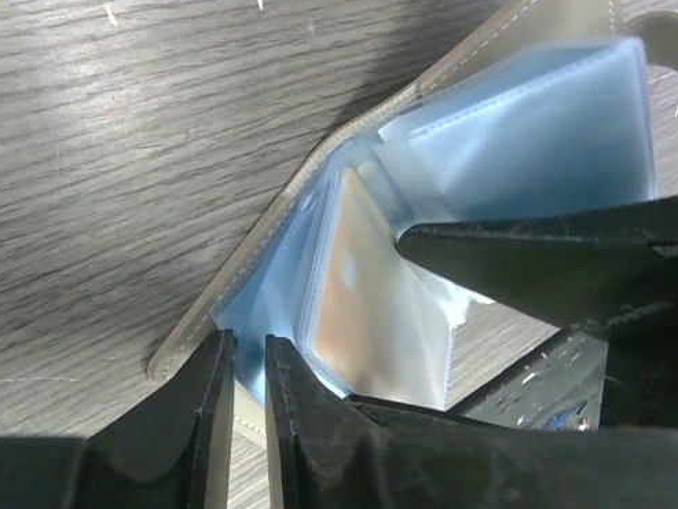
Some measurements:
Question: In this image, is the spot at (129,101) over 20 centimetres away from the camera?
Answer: No.

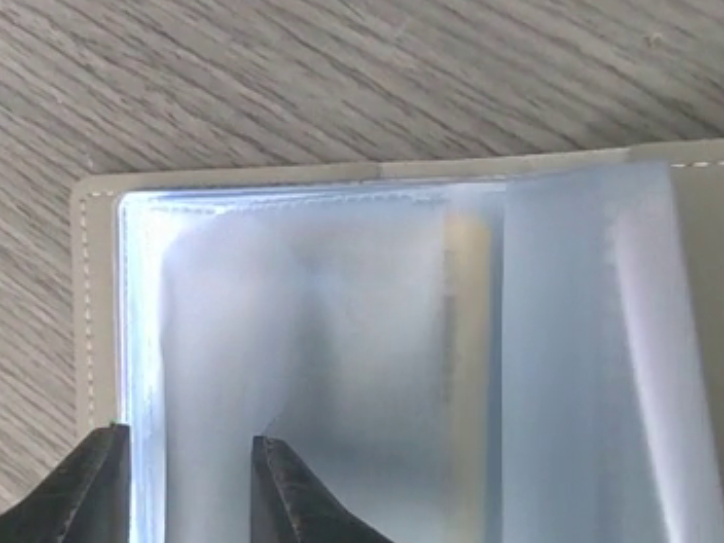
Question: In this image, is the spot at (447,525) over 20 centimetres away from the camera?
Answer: No.

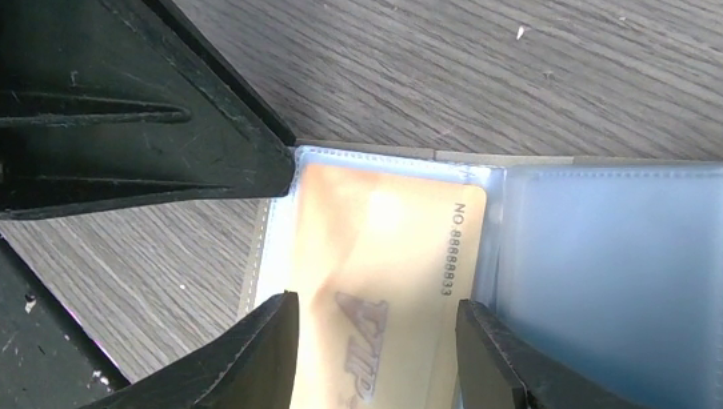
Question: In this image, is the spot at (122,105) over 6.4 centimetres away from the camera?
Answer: Yes.

